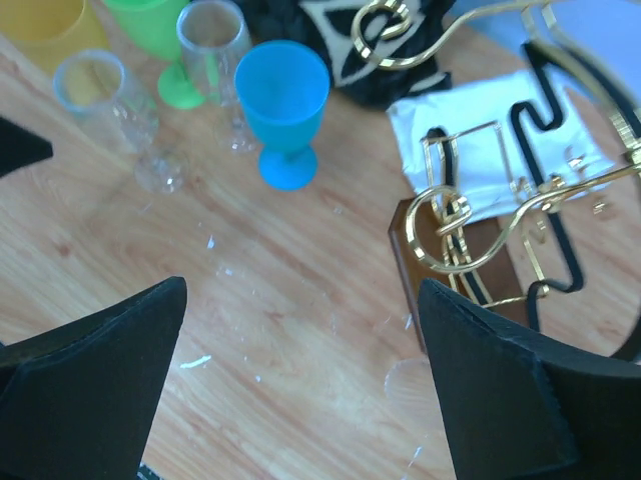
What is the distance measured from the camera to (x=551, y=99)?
25.7cm

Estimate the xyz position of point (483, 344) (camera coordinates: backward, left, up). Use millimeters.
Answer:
(-93, -40, -26)

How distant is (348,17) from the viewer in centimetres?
39.4

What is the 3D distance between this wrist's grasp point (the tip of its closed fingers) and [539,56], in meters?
0.23

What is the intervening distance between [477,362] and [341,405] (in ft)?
1.20

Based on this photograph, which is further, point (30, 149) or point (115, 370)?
point (30, 149)

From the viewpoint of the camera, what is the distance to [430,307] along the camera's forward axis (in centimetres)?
13.6

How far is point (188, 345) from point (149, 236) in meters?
0.14

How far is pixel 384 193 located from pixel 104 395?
1.429 feet

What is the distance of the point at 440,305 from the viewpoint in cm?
12.5

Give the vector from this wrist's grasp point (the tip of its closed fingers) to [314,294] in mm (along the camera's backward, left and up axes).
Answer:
(-310, -3, -48)

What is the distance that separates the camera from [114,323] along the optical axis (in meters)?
0.10

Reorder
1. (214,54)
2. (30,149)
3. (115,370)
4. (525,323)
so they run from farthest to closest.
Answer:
(525,323), (214,54), (30,149), (115,370)

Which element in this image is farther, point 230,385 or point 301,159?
point 301,159

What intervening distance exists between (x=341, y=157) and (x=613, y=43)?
390mm

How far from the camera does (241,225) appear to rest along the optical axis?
0.48 metres

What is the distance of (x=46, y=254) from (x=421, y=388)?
464mm

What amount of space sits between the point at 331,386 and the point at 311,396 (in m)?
0.02

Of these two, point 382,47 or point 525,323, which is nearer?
point 382,47

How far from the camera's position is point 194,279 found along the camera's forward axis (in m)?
0.46

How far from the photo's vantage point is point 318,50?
1.412ft

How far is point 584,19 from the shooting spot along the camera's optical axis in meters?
0.51

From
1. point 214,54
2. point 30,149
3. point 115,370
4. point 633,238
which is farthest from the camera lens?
point 633,238

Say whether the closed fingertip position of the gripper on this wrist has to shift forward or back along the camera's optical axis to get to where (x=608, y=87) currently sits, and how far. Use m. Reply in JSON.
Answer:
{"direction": "forward", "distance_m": 0.060}

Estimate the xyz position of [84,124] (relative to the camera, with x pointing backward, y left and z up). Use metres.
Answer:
(-0.329, 0.199, 0.096)

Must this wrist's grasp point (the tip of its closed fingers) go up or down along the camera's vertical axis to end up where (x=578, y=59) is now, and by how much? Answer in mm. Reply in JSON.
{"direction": "up", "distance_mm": 122}

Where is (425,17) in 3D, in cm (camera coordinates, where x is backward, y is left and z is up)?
(-44.4, -12.4, 25.3)
